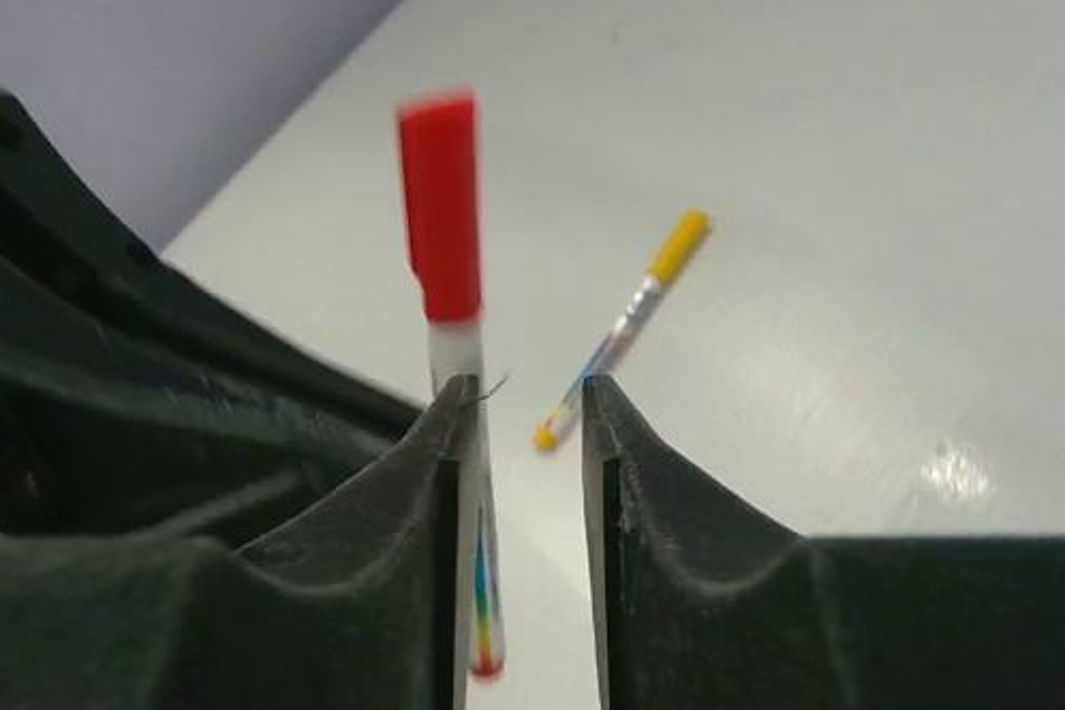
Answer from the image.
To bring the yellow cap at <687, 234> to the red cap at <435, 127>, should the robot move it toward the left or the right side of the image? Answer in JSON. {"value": "left"}
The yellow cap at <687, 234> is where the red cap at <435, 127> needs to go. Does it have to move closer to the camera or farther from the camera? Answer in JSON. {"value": "farther"}
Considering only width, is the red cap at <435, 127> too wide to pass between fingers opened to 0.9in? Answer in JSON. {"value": false}
